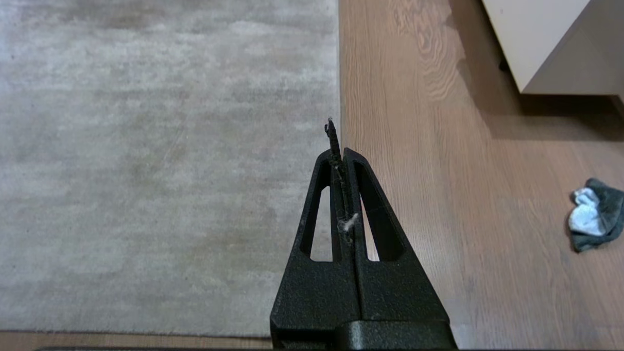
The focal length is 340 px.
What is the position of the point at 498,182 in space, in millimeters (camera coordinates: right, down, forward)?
(481, 19, 856)

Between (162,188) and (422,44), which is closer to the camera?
(162,188)

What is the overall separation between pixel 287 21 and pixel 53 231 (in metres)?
0.95

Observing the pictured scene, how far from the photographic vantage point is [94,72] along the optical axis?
3.451 feet

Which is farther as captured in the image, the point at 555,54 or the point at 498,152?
the point at 498,152

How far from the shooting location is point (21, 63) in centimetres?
107.4

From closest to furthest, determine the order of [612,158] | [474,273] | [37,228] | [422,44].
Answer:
1. [474,273]
2. [37,228]
3. [612,158]
4. [422,44]

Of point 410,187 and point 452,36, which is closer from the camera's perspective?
point 410,187

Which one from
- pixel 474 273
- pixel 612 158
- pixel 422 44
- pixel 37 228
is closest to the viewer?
pixel 474 273

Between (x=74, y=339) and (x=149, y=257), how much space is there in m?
0.20

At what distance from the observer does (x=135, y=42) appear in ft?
3.70

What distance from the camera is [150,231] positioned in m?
0.79

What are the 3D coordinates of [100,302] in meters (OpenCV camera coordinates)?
(-0.464, 0.278, 0.724)

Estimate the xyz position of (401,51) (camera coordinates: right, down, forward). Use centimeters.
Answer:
(30.1, -41.5, 111.5)

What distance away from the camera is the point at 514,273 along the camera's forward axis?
738mm

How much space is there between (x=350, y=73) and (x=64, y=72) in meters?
0.91

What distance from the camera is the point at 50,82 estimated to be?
1030 millimetres

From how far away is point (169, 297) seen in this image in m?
0.72

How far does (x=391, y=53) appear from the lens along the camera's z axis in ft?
3.65

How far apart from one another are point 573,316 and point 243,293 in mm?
699

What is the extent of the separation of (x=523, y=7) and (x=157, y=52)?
1090 mm

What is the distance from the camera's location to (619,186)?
84.8 centimetres

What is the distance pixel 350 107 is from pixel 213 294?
0.62 meters
